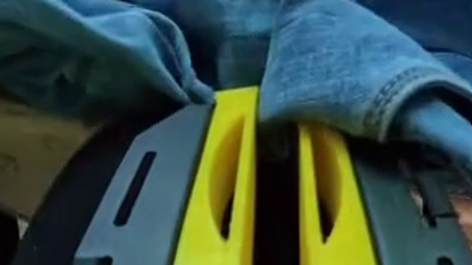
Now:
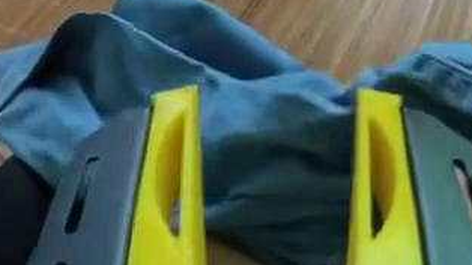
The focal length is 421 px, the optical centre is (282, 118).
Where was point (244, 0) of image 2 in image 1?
out of view
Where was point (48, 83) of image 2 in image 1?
out of view
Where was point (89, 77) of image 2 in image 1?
out of view
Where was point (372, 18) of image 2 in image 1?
out of view
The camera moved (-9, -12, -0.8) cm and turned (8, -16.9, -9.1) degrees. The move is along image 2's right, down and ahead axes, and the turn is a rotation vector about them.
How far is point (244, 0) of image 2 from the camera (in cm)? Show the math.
In image 1: out of view, so can't triangulate
Estimated depth ≈ 55.5 cm
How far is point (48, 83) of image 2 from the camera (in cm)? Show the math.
In image 1: out of view, so can't triangulate
Estimated depth ≈ 45.0 cm
